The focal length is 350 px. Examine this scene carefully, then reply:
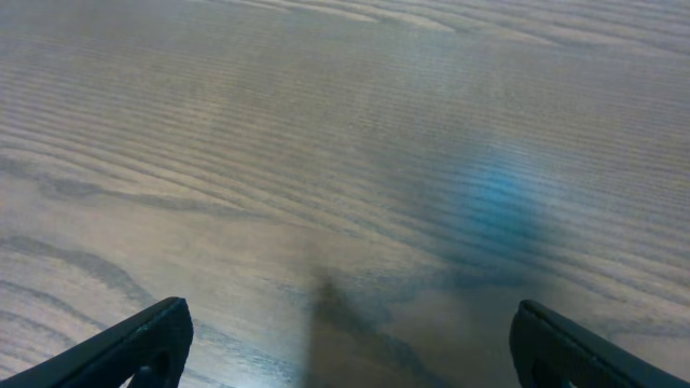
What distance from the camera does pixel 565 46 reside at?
0.251 m

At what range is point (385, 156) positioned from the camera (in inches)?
8.60

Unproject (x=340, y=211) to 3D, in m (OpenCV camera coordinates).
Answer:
(-0.005, 0.010, 0.203)

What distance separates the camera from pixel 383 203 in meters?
0.203

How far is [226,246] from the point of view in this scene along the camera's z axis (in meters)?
0.199

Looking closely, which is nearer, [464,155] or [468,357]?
[468,357]

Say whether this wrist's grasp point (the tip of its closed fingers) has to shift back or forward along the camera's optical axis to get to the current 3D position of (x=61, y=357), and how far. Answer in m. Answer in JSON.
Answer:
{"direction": "back", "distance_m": 0.033}

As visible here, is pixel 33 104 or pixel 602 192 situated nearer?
pixel 602 192

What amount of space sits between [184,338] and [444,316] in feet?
0.400

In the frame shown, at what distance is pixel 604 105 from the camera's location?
22.4cm

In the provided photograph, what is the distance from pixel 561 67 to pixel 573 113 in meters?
0.042

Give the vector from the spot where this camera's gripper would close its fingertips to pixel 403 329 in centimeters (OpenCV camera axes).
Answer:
(2.8, 3.2, 7.6)

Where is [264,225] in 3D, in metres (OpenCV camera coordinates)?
(-0.048, 0.018, 0.203)

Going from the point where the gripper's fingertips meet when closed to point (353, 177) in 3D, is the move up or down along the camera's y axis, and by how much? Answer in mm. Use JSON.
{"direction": "up", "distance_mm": 44}

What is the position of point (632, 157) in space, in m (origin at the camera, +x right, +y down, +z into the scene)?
(0.168, -0.022, 0.205)

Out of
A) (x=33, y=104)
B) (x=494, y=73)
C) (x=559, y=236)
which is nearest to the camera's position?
(x=559, y=236)

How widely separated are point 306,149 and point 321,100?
0.042m

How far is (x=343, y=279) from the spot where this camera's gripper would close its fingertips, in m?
0.090

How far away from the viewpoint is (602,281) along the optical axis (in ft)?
0.568

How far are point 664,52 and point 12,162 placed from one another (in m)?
0.459

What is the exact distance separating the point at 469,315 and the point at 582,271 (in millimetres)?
63

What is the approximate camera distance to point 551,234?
0.613 ft

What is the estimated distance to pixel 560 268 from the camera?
0.584 ft

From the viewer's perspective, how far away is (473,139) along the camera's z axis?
21.9cm

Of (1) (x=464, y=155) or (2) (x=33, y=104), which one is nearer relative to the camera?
(1) (x=464, y=155)

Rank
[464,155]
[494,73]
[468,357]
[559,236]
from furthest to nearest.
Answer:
[494,73] > [464,155] > [559,236] > [468,357]

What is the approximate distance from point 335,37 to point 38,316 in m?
0.262
